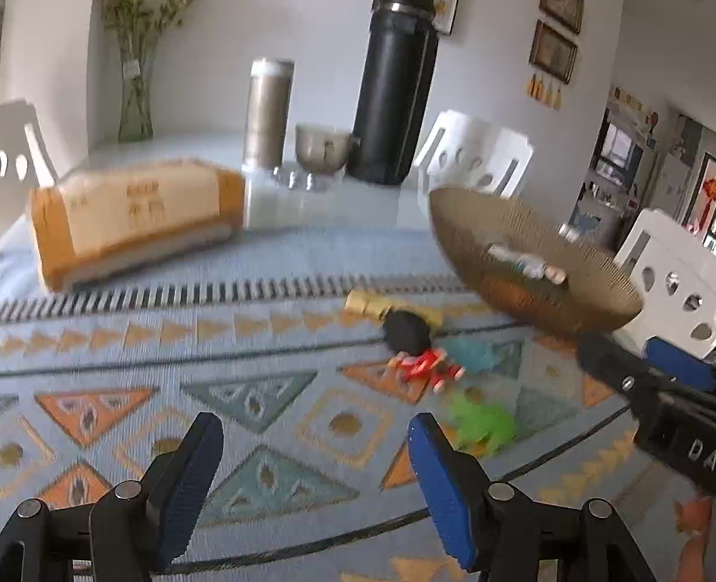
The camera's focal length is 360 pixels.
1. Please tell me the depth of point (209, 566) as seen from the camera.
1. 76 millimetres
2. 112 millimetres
2
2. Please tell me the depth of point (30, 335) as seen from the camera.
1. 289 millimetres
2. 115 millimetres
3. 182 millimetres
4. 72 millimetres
3
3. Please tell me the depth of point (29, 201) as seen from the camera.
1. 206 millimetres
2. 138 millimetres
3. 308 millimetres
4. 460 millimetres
1
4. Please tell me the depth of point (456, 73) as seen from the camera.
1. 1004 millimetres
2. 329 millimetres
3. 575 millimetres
1
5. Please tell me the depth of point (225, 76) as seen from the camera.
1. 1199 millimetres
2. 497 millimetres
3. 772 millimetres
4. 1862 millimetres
3
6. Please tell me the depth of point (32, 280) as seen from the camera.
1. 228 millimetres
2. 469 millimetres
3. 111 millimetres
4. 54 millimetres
1
